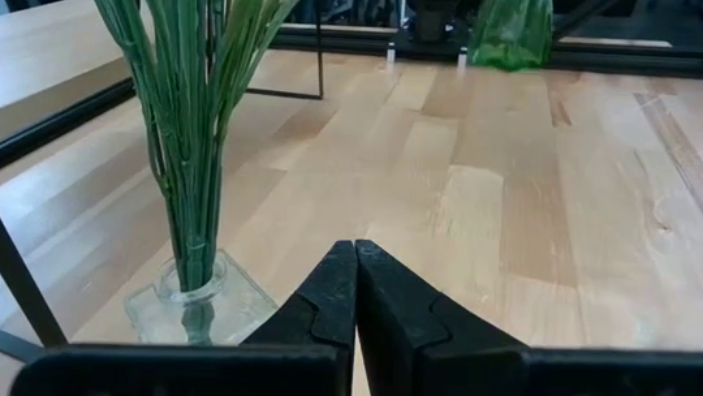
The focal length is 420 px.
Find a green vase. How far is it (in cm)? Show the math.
Location: (513, 25)
Opposite edges: (483, 1), (552, 13)
Size in pixels = sqrt((552 - 483)^2 + (13 - 1)^2) = 70 px
Actual size: about 9.4 cm
Distance from the camera = focal length * actual size / size in pixels = 420 * 9.4 / 70 = 56.4 cm
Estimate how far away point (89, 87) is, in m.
0.22
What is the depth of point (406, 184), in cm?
37.9
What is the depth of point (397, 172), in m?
0.39
